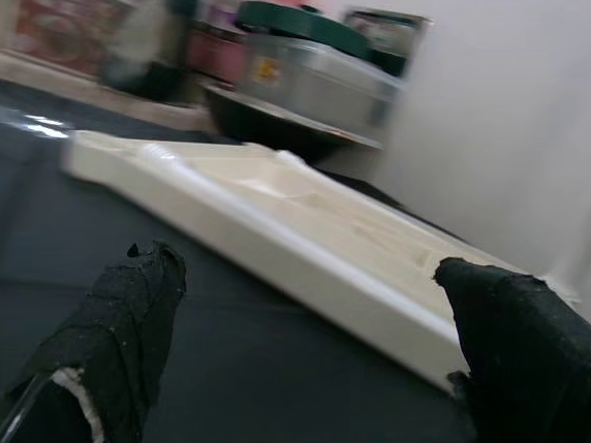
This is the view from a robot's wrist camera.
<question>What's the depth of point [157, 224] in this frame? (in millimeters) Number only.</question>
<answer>344</answer>
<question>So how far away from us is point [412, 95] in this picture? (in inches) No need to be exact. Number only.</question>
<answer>34</answer>
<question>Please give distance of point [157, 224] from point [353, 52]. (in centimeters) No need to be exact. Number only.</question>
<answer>65</answer>
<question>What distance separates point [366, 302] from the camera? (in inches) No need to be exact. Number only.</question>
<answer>12</answer>
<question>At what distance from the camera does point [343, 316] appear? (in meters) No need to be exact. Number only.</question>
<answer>0.30</answer>
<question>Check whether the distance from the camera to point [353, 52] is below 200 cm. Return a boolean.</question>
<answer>true</answer>
